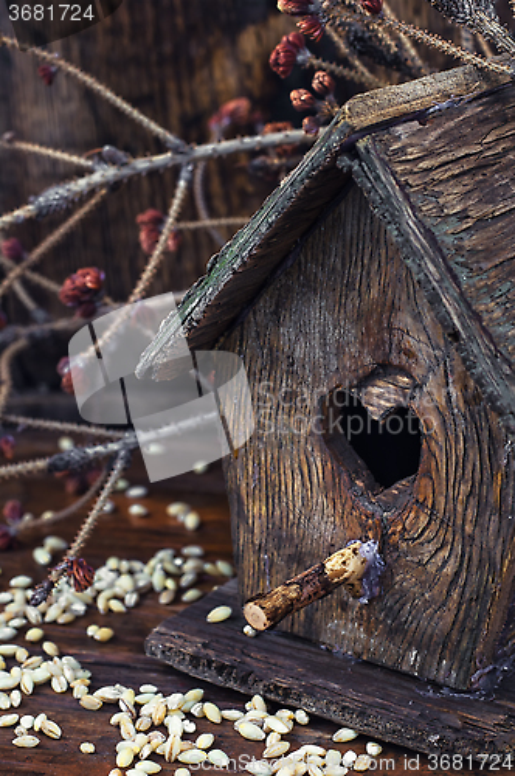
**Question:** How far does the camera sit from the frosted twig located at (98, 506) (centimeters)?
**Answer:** 40.7

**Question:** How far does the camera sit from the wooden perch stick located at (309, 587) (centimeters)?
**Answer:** 33.3

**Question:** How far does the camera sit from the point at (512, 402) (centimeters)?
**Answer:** 29.1

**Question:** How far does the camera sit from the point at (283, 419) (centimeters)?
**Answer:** 36.0

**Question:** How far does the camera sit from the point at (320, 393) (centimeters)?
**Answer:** 34.9

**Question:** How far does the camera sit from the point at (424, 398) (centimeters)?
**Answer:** 32.5

